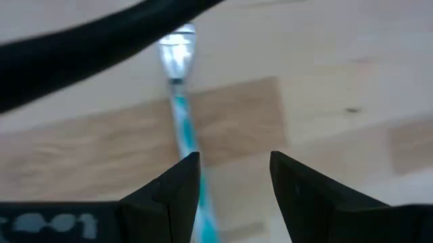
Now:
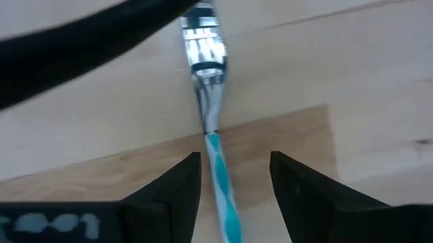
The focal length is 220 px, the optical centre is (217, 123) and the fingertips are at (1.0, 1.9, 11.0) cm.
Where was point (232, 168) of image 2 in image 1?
[197, 131]
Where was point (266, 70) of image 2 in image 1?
[225, 44]
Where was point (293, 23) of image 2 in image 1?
[247, 5]
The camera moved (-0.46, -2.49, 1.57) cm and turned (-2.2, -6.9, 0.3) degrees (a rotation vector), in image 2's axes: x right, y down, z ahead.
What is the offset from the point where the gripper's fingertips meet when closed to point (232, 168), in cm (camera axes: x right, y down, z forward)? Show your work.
In image 1: (197, 131)
Lens distortion: small
Corrected for the turn = (197, 131) rotated by (2.2, 6.9, -0.3) degrees = (224, 123)
Disparity in y = 123 - 168 = -45 px
Pixels from centre = 123 - 123 = 0 px
Depth = (focal length * move down - pixels from centre * move ahead) / disparity = (220 * (-2.49) - 0 * 1.57) / (-45) = (-547.8 - 0) / (-45) = -547.8 / (-45) = 12.2 cm
Right of the camera = (x - centre x) * depth / focal length = (232 - 217) * 12.2 / 220 = 0.8 cm
Down from the camera = (y - centre y) * depth / focal length = (168 - 123) * 12.2 / 220 = 2.5 cm
From the fingertips = (right, down, depth) - fingertips = (0.8, 2.5, 12.2) - (1.0, 1.9, 11.0) = (-0.2, 0.6, 1.2) cm
Between the fingers? maybe
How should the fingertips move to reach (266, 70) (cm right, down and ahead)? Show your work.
In image 1: (225, 44)
Lens distortion: small
Corrected for the turn = (225, 44) rotated by (2.2, 6.9, -0.3) degrees = (252, 33)
Disparity in y = 33 - 70 = -37 px
Pixels from centre = 33 - 123 = -90 px
Depth = (focal length * move down - pixels from centre * move ahead) / disparity = (220 * (-2.49) - (-90) * 1.57) / (-37) = (-547.8 - (-141.3)) / (-37) = -406.5 / (-37) = 11.0 cm
Right of the camera = (x - centre x) * depth / focal length = (266 - 217) * 11.0 / 220 = 2.5 cm
Down from the camera = (y - centre y) * depth / focal length = (70 - 123) * 11.0 / 220 = -2.6 cm
From the fingertips = (right, down, depth) - fingertips = (2.5, -2.6, 11.0) - (1.0, 1.9, 11.0) = (1.5, -4.5, 0.0) cm
Between the fingers? no
